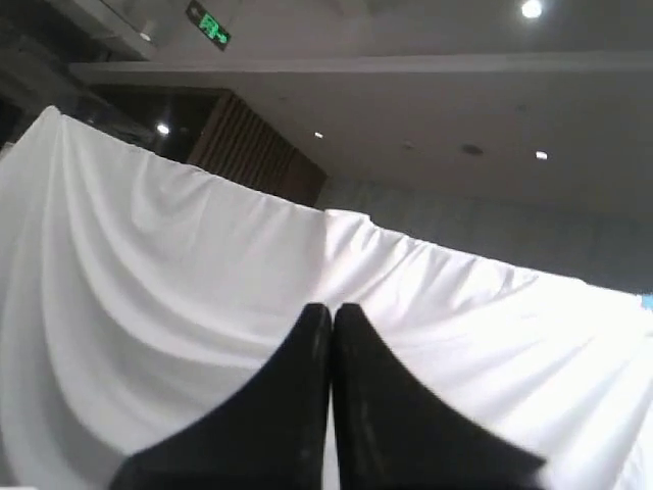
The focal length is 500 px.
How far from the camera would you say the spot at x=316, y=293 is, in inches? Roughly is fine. Looks like 58 inches.
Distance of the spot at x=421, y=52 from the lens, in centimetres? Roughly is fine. 311 centimetres or so.
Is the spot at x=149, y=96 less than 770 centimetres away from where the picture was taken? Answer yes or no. Yes.
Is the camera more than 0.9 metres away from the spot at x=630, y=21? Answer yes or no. Yes.
